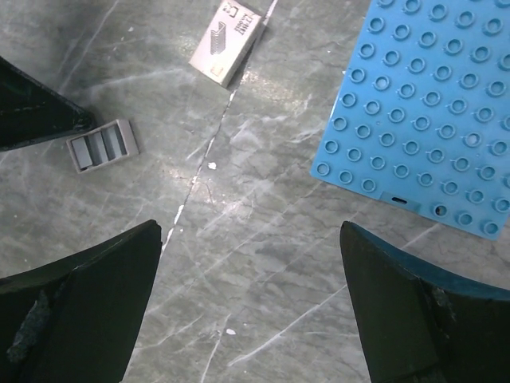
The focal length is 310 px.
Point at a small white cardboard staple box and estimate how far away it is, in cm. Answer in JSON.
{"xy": [233, 31], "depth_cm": 21.8}
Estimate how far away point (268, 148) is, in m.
0.240
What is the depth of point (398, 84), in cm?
19.8
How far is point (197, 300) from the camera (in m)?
0.271
